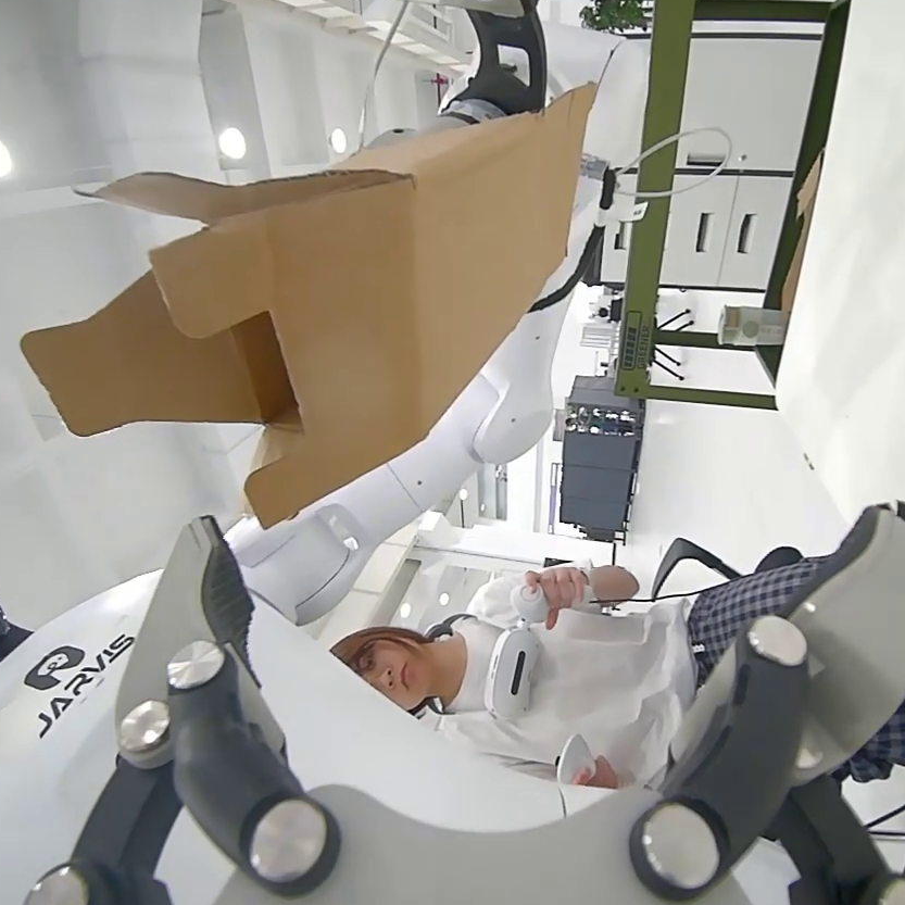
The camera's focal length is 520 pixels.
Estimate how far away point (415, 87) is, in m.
5.784
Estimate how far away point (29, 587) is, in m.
3.588
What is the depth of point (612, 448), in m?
4.684
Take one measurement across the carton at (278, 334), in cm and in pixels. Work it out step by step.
Physical size ≈ 17.3 cm
Opposite edges: (42, 381), (545, 282)
Apparent size = sqrt((545 - 42)^2 + (381 - 282)^2) = 513 px
